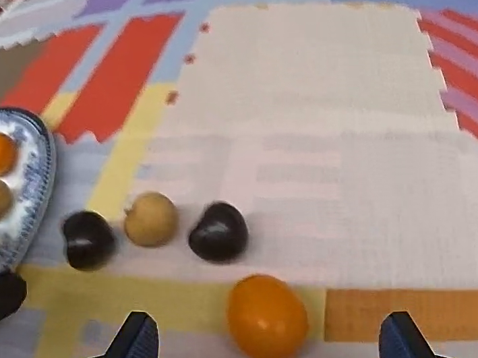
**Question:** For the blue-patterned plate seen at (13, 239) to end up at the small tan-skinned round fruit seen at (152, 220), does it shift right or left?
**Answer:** Right.

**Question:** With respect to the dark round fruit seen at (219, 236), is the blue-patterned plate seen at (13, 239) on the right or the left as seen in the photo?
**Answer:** Left.

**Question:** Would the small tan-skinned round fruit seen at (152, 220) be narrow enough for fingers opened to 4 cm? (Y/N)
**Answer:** Y.

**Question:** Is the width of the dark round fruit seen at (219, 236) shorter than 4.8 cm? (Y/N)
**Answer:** Y.

